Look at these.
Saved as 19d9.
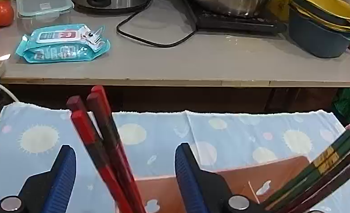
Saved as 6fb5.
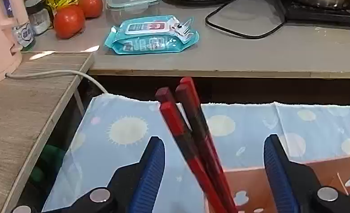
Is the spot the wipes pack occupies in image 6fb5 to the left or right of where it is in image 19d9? Right
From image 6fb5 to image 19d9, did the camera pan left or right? Right
